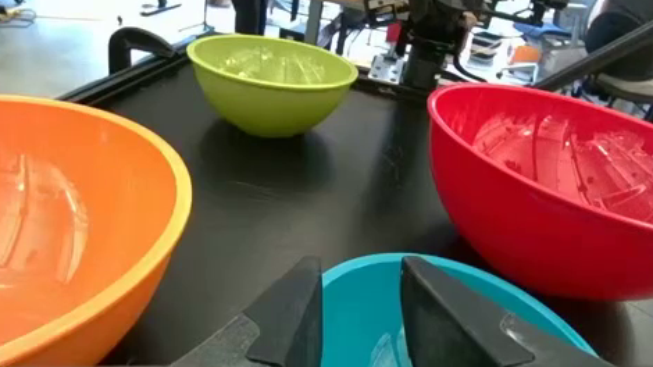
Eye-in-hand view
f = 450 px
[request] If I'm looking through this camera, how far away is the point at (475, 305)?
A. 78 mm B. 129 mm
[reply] A.
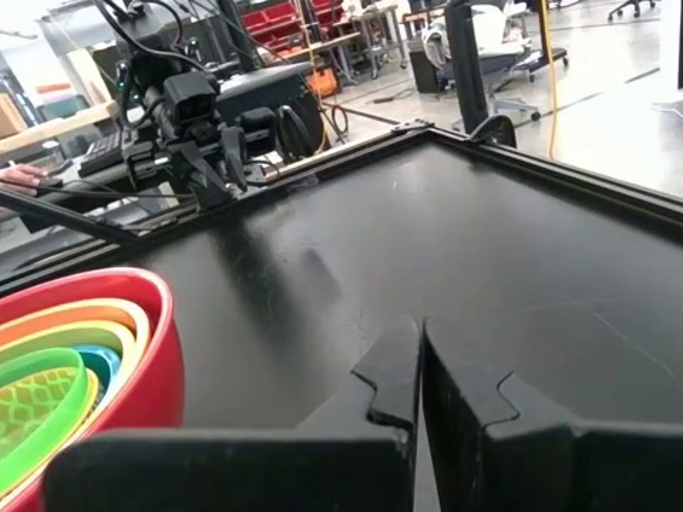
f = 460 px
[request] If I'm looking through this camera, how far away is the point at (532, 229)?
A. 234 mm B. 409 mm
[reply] B.
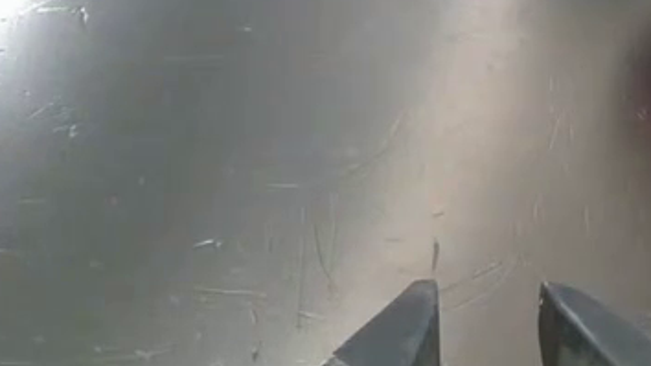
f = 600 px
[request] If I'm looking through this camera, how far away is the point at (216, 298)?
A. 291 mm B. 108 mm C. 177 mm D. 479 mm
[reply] C.
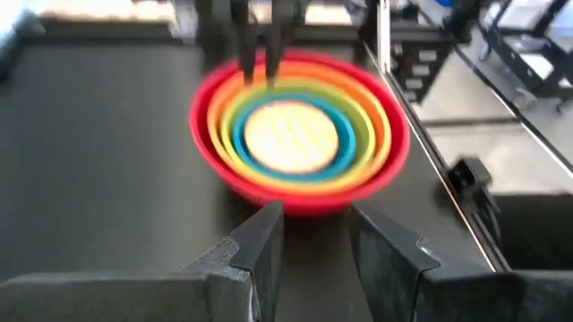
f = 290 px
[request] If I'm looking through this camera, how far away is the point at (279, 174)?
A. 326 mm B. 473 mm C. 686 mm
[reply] A.
